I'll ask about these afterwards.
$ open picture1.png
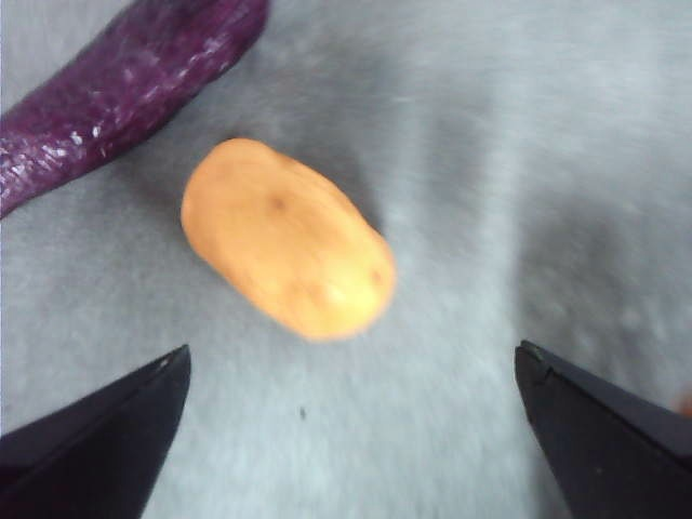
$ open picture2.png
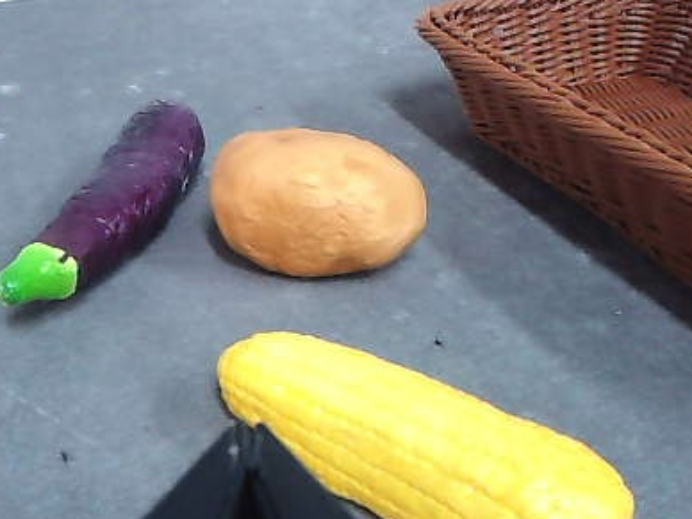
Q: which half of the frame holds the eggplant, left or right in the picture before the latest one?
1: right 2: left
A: 2
